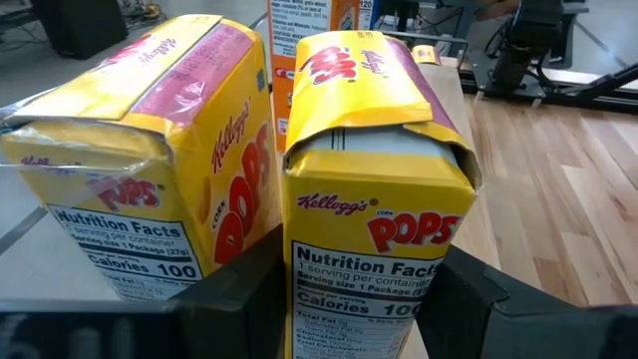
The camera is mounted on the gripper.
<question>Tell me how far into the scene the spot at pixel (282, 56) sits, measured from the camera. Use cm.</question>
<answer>20.1 cm</answer>
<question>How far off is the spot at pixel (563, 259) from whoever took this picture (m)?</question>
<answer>0.370 m</answer>
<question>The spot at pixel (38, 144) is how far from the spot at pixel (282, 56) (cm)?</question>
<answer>15.4 cm</answer>
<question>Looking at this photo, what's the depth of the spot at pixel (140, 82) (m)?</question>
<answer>0.075 m</answer>
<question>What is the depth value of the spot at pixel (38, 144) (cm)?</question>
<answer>6.9 cm</answer>
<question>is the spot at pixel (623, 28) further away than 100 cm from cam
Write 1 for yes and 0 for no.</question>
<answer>1</answer>
